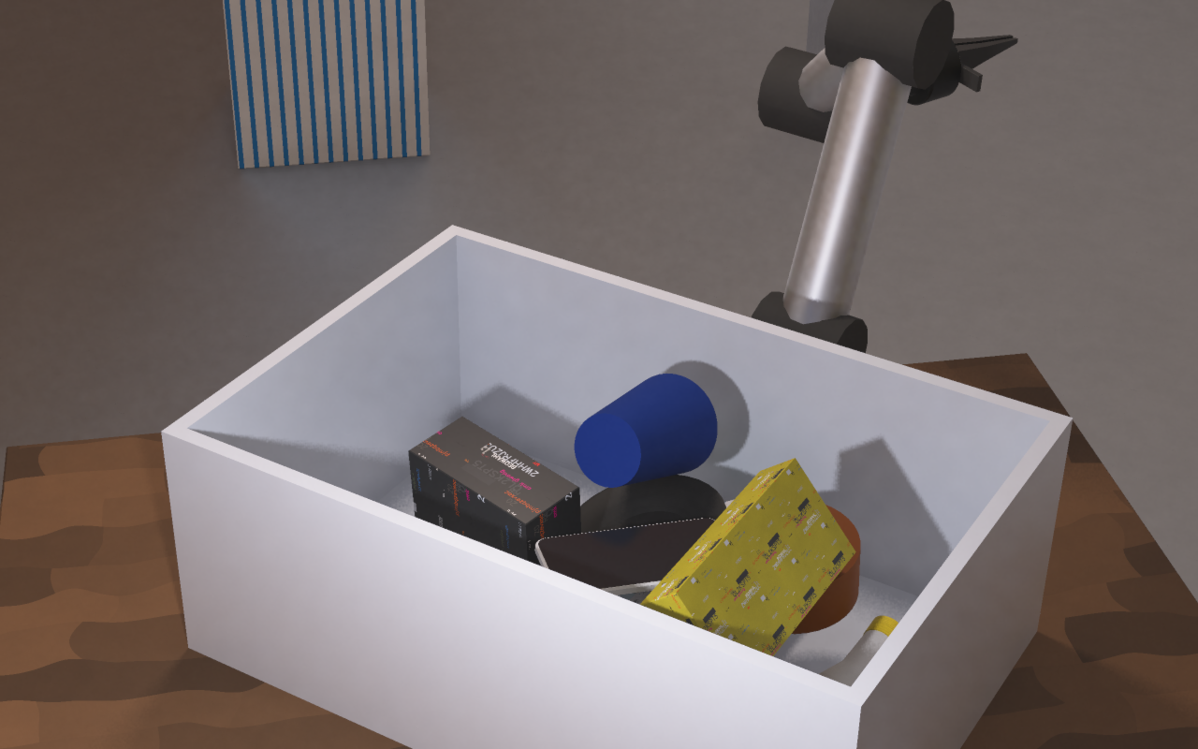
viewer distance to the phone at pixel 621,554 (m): 1.55
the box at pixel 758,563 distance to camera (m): 1.49
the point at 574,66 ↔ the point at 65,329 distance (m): 1.37
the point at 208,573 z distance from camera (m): 1.64
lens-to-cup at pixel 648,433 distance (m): 1.61
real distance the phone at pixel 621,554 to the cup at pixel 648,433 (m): 0.11
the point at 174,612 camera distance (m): 1.74
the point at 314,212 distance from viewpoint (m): 3.74
